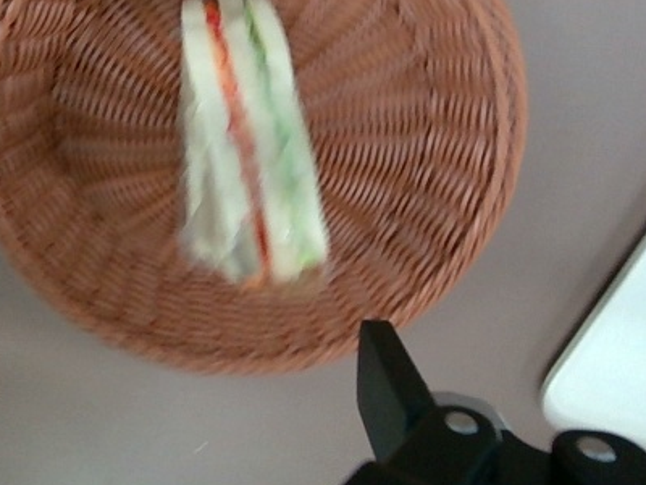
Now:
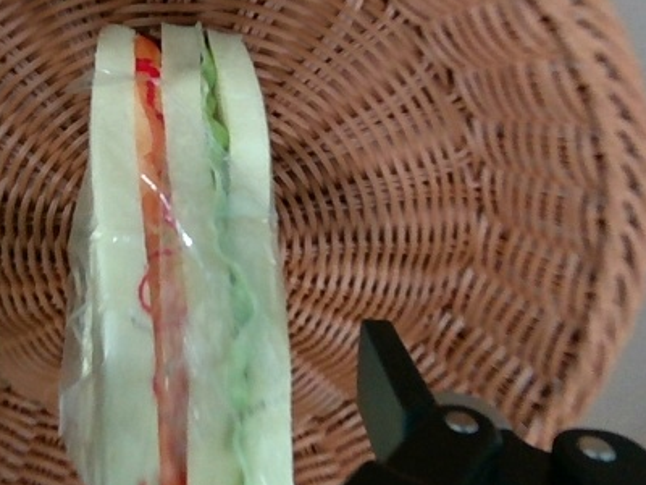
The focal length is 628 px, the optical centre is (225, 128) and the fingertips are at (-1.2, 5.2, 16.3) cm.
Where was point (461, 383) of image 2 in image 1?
[433, 209]
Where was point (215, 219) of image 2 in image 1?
[262, 95]
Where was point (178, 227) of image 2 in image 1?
[242, 99]
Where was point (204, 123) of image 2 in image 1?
[250, 47]
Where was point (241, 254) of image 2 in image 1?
[279, 111]
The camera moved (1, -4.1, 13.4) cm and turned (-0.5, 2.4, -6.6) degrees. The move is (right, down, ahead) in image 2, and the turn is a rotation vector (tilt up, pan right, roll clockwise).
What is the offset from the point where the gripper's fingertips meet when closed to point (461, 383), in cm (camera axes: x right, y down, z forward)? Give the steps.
In image 1: (433, 209)
Lens distortion: small
With the camera's turn undone = (433, 209) rotated by (0.5, -2.4, 6.6) degrees = (394, 224)
Disparity in y = 224 - 383 = -159 px
Pixels from centre = 224 - 128 = 96 px
Depth = (focal length × move down - pixels from centre × move ahead) / disparity = (628 × (-4.1) - 96 × 13.4) / (-159) = (-2574.8 - 1286.4) / (-159) = -3861.2 / (-159) = 24.3 cm
Right of the camera = (x - centre x) × depth / focal length = (461 - 225) × 24.3 / 628 = 9.1 cm
Down from the camera = (y - centre y) × depth / focal length = (383 - 128) × 24.3 / 628 = 9.9 cm
Offset = (right, down, depth) - fingertips = (9.1, 9.9, 24.3) - (-1.2, 5.2, 16.3) = (10.3, 4.7, 8.0) cm
Would the fingertips close on that exact spot? no
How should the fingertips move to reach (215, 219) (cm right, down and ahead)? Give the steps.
In image 1: (262, 95)
Lens distortion: small
With the camera's turn undone = (262, 95) rotated by (0.5, -2.4, 6.6) degrees = (240, 93)
Disparity in y = 93 - 219 = -126 px
Pixels from centre = 93 - 128 = -35 px
Depth = (focal length × move down - pixels from centre × move ahead) / disparity = (628 × (-4.1) - (-35) × 13.4) / (-126) = (-2574.8 - (-469)) / (-126) = -2105.8 / (-126) = 16.7 cm
Right of the camera = (x - centre x) × depth / focal length = (215 - 225) × 16.7 / 628 = -0.3 cm
Down from the camera = (y - centre y) × depth / focal length = (219 - 128) × 16.7 / 628 = 2.4 cm
Offset = (right, down, depth) - fingertips = (-0.3, 2.4, 16.7) - (-1.2, 5.2, 16.3) = (0.9, -2.8, 0.4) cm
Would the fingertips close on that exact spot? no
